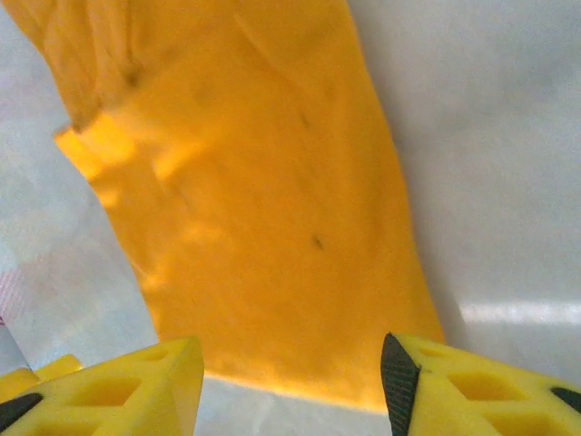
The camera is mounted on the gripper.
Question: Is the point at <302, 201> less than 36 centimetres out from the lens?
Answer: yes

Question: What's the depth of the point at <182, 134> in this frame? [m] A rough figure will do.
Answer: Depth: 0.18 metres.

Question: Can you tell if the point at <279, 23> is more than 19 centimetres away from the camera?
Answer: no

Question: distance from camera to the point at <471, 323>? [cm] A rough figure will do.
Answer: 16 centimetres.

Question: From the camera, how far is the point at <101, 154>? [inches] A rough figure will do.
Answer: Approximately 9 inches.

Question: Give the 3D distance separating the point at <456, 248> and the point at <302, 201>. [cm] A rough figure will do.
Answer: About 7 centimetres, straight-line.

